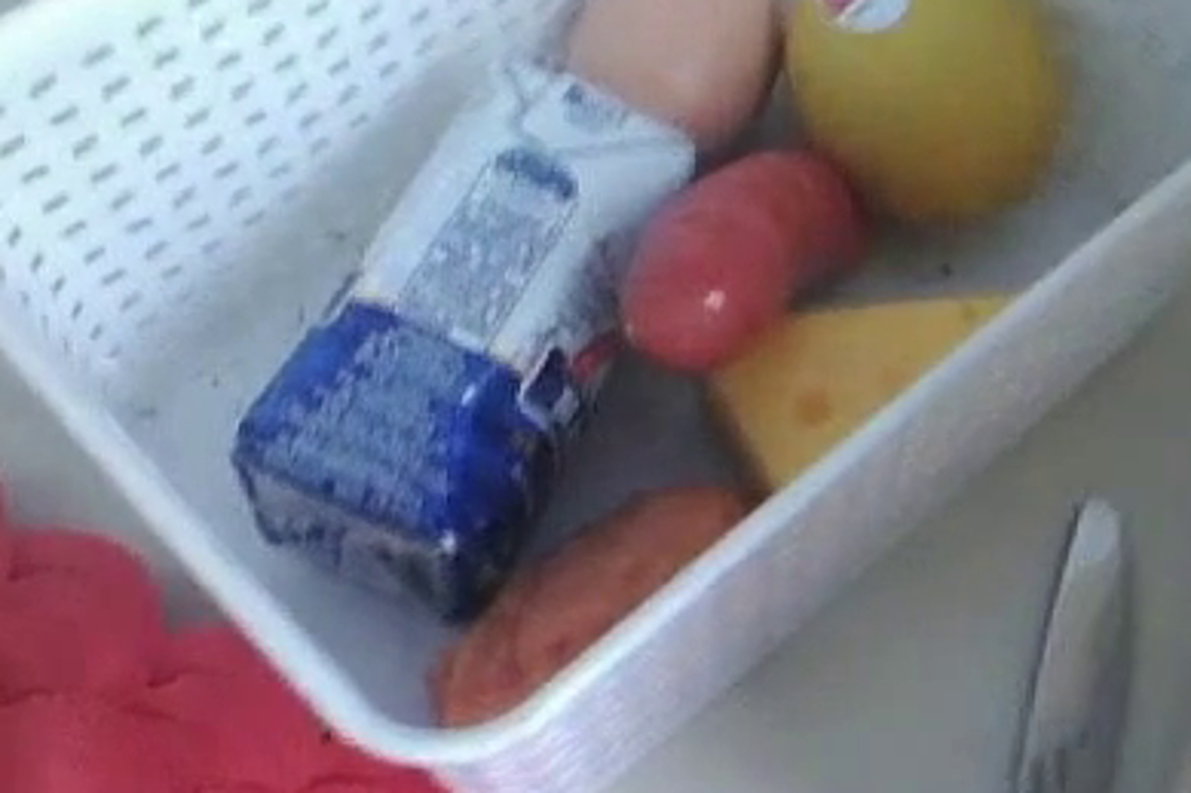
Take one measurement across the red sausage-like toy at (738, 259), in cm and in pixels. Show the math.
Physical size ≈ 2.8 cm
Edge pixels: (684, 190), (780, 313)
Apparent size = √((780 − 684)² + (313 − 190)²) = 156 px
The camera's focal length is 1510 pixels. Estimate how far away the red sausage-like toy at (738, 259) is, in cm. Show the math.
Distance = focal length × physical size / apparent size = 1510 × 2.8 / 156 = 27.1 cm
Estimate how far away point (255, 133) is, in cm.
28.7
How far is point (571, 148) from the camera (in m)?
0.279
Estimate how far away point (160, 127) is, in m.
0.270
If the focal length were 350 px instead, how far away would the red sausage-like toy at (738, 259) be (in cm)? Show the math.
Distance = focal length × physical size / apparent size = 350 × 2.8 / 156 = 6.3 cm
